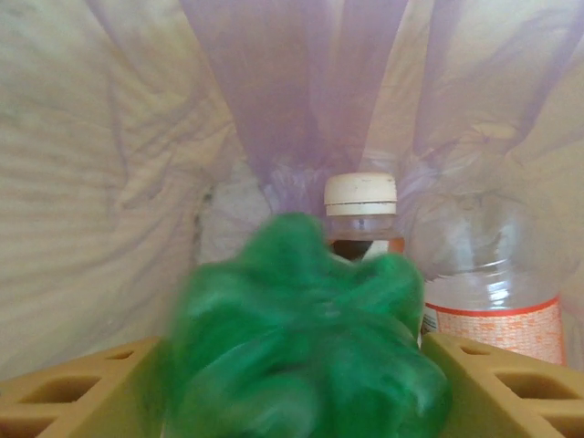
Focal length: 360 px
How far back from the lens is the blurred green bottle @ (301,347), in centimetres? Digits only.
6.9
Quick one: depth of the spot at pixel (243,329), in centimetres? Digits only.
7.3
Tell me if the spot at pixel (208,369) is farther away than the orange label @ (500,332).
No
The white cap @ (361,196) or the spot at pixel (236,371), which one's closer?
spot at pixel (236,371)
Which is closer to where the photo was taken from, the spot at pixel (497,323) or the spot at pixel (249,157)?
spot at pixel (497,323)
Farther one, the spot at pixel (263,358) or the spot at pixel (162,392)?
spot at pixel (162,392)
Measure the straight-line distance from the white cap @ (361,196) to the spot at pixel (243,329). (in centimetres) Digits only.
10.1
